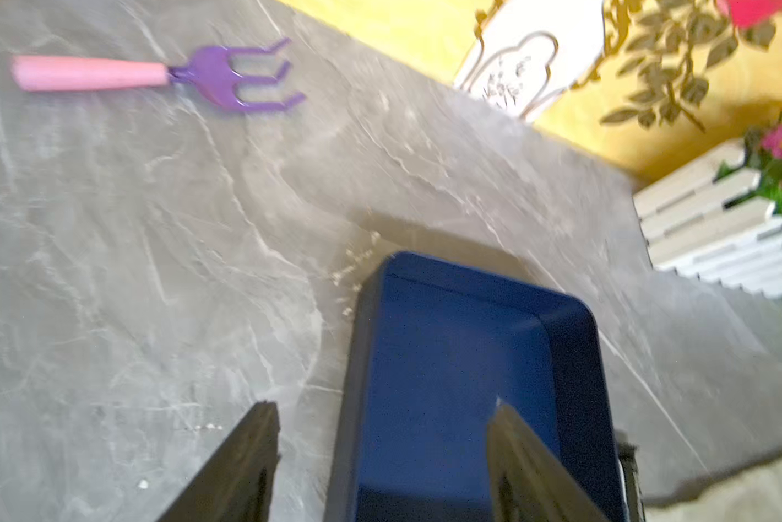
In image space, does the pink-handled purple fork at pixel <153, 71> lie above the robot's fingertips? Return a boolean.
True
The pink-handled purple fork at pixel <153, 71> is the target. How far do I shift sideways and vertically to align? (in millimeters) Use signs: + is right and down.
(-190, -48)
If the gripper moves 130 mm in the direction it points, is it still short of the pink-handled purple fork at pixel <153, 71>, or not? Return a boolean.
True
